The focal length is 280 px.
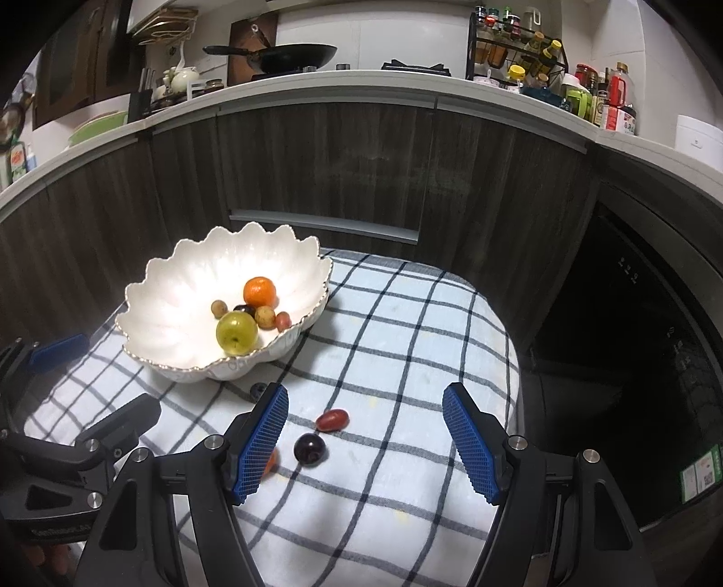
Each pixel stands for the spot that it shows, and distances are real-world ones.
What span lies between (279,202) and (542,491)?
79.3cm

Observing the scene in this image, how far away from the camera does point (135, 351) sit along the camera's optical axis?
0.22 metres

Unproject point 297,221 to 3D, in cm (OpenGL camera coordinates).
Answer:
(-18.7, 24.5, -72.0)

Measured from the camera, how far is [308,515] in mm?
173

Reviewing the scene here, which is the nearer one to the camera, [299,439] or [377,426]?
[299,439]

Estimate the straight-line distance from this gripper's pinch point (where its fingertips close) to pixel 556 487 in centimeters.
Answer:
9.4

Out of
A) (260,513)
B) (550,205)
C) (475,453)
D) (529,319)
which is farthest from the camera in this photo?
(529,319)

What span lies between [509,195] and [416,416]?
0.53 m

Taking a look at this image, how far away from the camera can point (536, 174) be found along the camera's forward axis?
1.551 ft

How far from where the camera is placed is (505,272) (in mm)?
651

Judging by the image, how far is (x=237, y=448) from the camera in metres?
0.07

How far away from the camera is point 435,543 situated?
0.499ft

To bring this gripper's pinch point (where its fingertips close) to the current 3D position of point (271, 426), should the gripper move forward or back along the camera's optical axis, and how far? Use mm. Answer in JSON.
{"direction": "back", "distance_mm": 34}

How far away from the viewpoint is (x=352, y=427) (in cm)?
23.9

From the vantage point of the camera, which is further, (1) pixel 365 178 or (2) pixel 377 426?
(1) pixel 365 178

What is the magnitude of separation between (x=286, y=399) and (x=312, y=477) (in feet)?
0.43

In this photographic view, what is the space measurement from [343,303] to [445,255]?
0.41 m

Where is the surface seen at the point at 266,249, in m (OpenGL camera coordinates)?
(-0.151, 0.095, -0.402)

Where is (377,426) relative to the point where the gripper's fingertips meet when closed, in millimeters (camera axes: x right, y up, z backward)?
(10, -69, -111)

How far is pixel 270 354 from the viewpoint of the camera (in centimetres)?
24.6

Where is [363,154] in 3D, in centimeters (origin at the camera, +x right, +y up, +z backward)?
(-0.5, 35.9, -56.7)

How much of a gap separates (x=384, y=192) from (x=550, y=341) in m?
0.56

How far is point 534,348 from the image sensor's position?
69.2 centimetres

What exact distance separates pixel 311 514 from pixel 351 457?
0.06 meters

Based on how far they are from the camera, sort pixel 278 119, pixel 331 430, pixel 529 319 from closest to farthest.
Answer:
1. pixel 331 430
2. pixel 278 119
3. pixel 529 319

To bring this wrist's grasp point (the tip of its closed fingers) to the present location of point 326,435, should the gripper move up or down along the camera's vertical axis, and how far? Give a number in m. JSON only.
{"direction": "down", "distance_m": 0.076}
